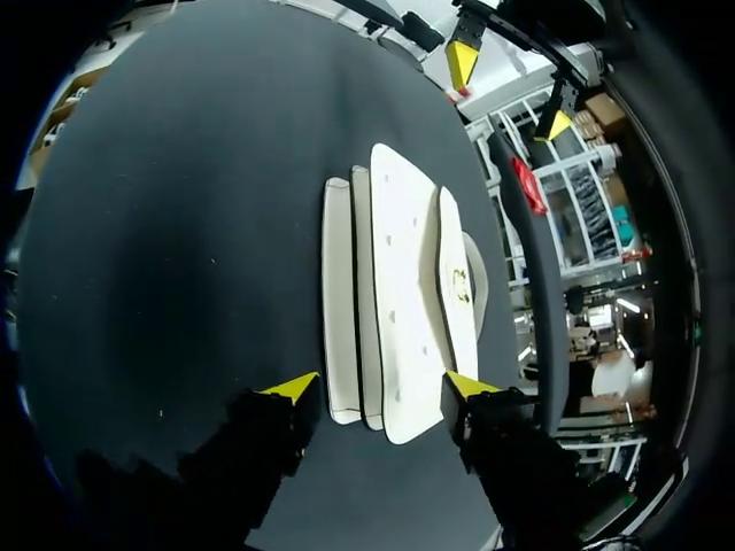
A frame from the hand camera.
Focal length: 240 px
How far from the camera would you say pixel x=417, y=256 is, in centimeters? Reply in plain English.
The distance from the camera to pixel x=417, y=256 is 16.2 centimeters.
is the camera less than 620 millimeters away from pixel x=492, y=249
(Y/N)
Y
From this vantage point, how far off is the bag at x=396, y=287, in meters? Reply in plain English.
Measured from the camera, the bag at x=396, y=287 is 0.144 meters away.
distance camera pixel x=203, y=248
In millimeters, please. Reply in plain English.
The distance from the camera to pixel x=203, y=248 is 121 millimeters.
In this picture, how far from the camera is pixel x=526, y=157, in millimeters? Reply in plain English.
Pixel x=526, y=157 is at a depth of 2317 millimeters.
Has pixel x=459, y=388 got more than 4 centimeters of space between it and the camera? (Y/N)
Y
